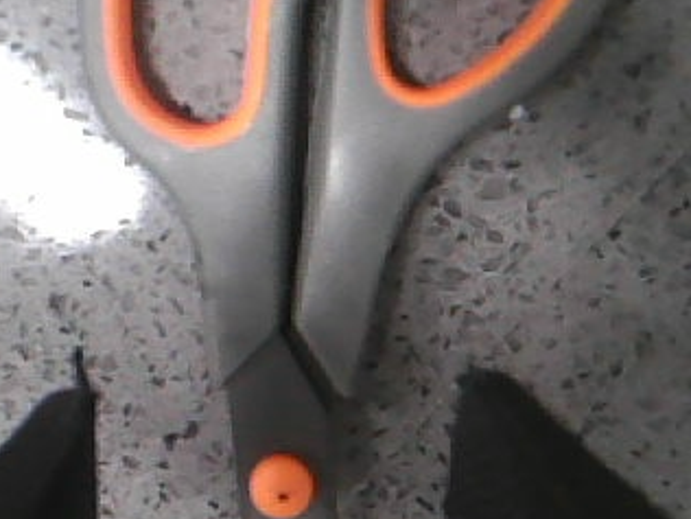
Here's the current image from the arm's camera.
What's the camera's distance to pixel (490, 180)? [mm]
The camera sees pixel (490, 180) at a depth of 171 mm.
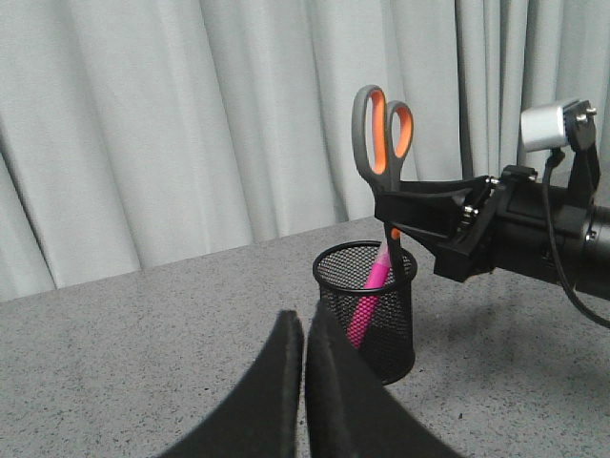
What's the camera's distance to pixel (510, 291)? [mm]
The camera sees pixel (510, 291) at a depth of 521 mm.
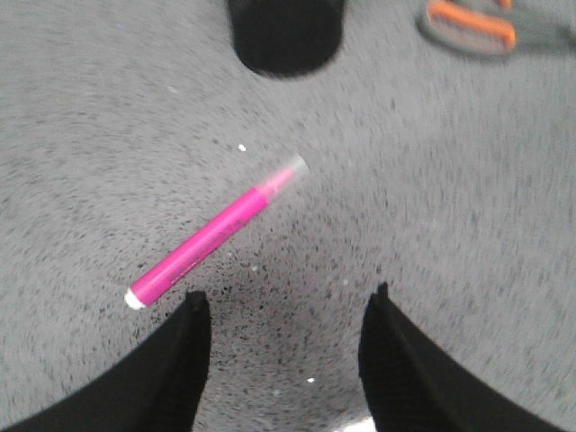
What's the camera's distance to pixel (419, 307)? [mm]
The camera sees pixel (419, 307) at a depth of 261 mm.
